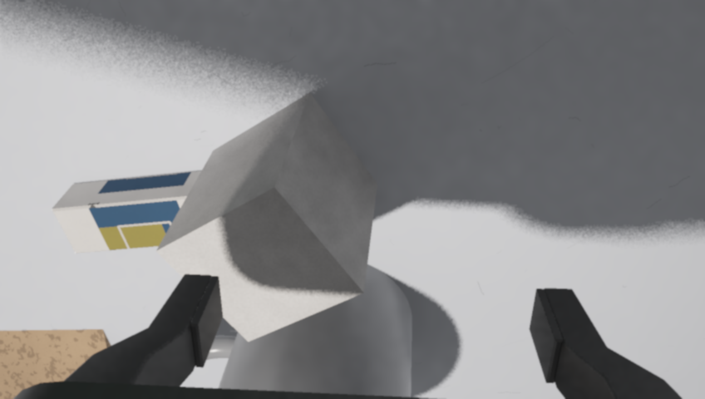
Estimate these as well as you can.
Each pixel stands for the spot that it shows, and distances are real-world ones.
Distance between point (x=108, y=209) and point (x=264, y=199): 9.2 cm
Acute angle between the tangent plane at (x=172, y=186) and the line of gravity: 0 degrees
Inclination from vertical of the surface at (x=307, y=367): 1 degree
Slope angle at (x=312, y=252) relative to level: 0 degrees
